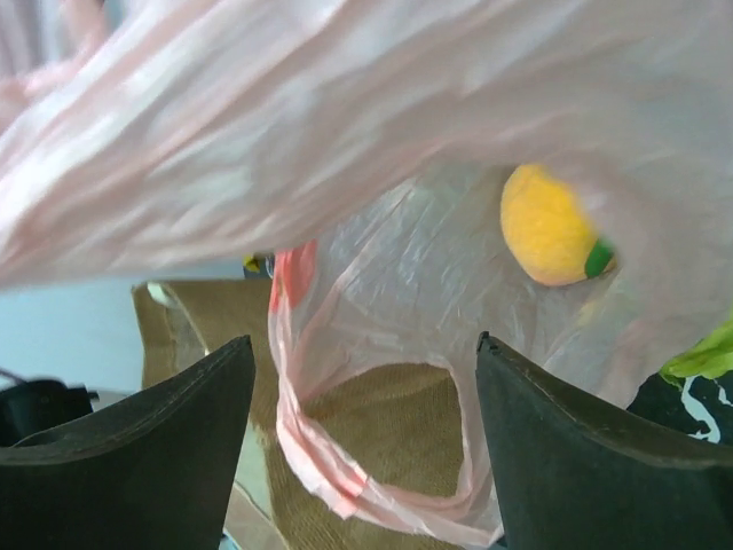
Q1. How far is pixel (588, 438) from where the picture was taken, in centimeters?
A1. From the viewpoint of this photo, pixel (588, 438) is 7 cm away.

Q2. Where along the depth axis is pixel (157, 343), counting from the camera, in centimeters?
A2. Pixel (157, 343) lies at roughly 49 cm from the camera.

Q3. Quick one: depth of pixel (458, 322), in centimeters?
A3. The distance from the camera to pixel (458, 322) is 29 cm.

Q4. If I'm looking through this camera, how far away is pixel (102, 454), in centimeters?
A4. Pixel (102, 454) sits 6 cm from the camera.

